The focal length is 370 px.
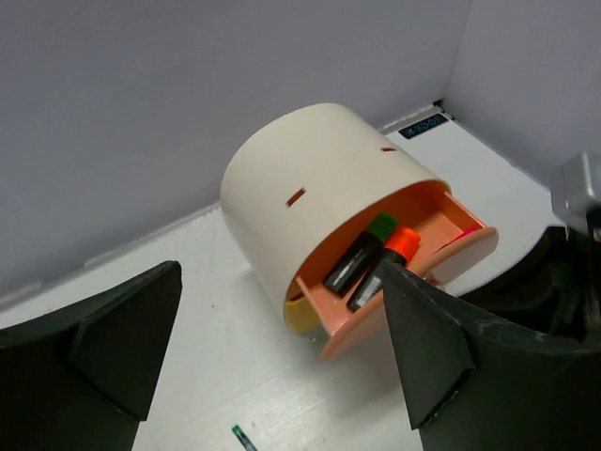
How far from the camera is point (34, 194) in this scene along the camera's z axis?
1.705 feet

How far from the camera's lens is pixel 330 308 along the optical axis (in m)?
0.353

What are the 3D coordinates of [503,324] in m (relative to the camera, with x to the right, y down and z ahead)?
(0.048, 0.022, 0.083)

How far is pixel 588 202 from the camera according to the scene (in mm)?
193

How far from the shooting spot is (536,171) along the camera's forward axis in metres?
0.677

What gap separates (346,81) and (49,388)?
2.182ft

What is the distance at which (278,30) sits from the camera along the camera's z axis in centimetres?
52.6

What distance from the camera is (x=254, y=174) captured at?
395 millimetres

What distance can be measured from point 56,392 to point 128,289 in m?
0.038

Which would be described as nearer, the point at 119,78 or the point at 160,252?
the point at 119,78

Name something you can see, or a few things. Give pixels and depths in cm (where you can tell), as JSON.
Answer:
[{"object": "orange-ended highlighter", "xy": [386, 266]}, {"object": "yellow drawer", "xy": [299, 316], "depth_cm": 39.4}, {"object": "cream drum", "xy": [310, 178], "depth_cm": 36.1}, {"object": "green-ended highlighter", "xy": [357, 252], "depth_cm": 37.3}]

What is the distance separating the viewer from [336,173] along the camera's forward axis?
1.173ft

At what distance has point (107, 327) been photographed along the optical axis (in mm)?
93

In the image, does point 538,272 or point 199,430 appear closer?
point 538,272

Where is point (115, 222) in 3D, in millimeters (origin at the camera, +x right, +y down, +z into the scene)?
(-302, -12, 622)

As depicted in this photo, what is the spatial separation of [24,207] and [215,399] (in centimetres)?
38.6

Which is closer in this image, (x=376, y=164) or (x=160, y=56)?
(x=376, y=164)

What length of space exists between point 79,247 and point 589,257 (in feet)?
2.222
